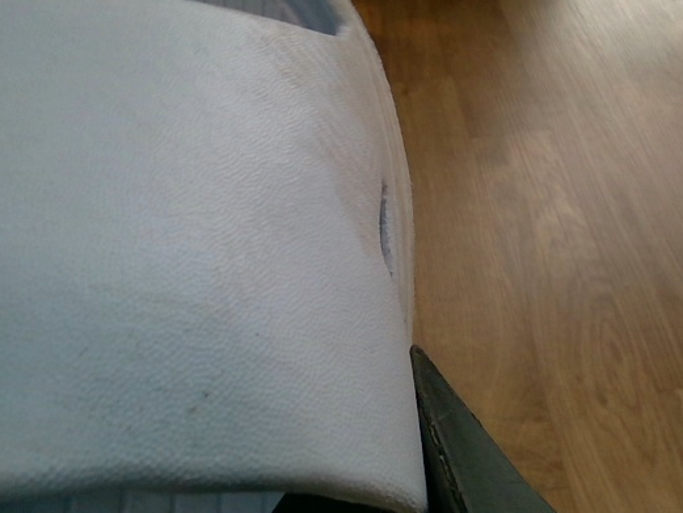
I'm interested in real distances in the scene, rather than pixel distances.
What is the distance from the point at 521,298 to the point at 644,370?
5.18 inches

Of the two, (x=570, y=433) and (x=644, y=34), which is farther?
(x=644, y=34)

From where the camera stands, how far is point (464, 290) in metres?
0.559

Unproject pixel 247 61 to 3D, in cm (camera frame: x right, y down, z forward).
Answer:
(-1.3, -2.6, 7.0)

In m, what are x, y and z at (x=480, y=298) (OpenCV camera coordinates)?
(0.147, 0.044, 0.552)

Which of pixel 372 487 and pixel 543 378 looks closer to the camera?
pixel 372 487

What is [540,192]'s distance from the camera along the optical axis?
2.016ft

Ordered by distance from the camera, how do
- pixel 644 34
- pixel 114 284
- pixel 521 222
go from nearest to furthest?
pixel 114 284
pixel 521 222
pixel 644 34

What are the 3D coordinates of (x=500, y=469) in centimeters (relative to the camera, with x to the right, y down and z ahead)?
(2.0, 2.7, 6.5)

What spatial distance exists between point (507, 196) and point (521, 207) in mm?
22

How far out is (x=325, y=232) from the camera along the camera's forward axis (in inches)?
2.64

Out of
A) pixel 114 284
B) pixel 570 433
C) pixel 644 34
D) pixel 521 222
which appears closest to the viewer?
pixel 114 284

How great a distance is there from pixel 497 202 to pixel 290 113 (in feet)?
1.897

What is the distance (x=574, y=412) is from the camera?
479 millimetres

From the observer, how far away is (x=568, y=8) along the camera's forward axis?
2.670ft

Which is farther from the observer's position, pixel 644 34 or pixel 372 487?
pixel 644 34

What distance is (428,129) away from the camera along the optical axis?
690 mm

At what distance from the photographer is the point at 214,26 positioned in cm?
7.1

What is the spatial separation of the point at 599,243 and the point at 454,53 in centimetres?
37.5

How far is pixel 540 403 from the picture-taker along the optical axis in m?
0.488

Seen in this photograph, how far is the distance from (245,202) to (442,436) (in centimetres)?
4.0

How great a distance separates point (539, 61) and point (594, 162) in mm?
206

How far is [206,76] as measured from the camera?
0.066 metres
